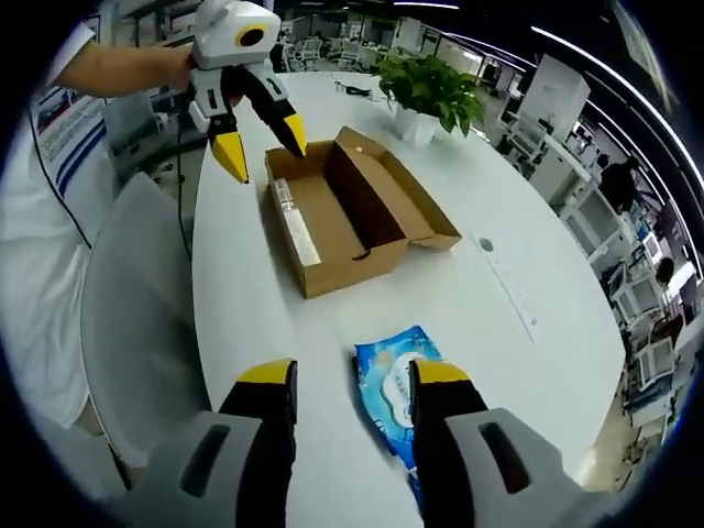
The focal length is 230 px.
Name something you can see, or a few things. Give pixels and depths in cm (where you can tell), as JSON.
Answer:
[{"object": "white shirt", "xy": [39, 219]}, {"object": "grey chair", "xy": [138, 309]}, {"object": "pack", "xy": [387, 395], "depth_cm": 24.9}, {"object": "box", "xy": [352, 209], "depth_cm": 45.1}, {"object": "potted plant", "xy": [436, 87], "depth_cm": 49.7}]

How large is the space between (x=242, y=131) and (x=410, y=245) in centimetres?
64.5

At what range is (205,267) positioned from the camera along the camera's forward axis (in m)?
0.344

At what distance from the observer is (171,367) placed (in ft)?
0.700

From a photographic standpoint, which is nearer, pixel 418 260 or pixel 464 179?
pixel 418 260

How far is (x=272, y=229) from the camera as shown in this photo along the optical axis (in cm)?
41.0

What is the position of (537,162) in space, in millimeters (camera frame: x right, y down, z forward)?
(2381, -1262, 2088)

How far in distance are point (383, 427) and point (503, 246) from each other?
485 mm

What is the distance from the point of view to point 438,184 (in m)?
0.578

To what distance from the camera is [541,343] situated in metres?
0.349

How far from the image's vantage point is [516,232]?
53.1 centimetres

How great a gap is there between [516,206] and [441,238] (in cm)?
51.1

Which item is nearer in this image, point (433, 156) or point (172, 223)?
point (172, 223)

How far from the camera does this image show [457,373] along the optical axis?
8.2 cm

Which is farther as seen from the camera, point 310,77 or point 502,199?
point 310,77

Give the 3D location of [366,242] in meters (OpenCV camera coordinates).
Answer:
(0.025, -0.031, 0.421)

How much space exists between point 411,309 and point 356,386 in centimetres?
15.1

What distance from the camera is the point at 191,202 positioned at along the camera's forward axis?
1359 millimetres
